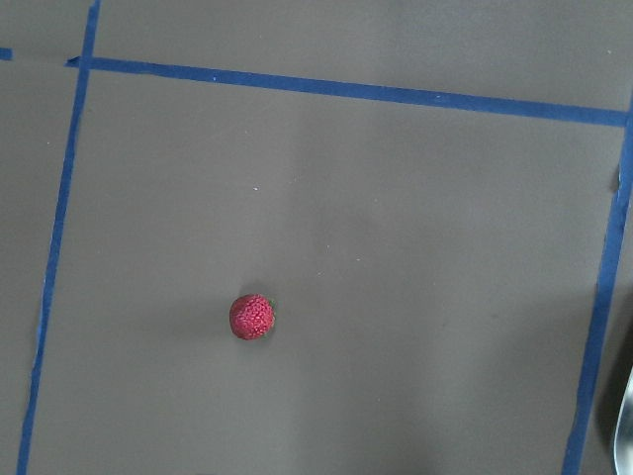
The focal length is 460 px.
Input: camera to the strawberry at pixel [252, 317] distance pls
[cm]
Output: Its depth is about 30.9 centimetres.
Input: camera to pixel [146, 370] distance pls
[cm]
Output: Its depth is about 35.0 centimetres.
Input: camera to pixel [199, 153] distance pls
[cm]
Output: Its depth is about 34.4 centimetres.
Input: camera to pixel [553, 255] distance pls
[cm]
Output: Its depth is about 29.5 centimetres.
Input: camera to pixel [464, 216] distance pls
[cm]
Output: Its depth is about 30.6 centimetres.
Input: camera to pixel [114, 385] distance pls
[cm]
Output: Its depth is about 35.6 centimetres.
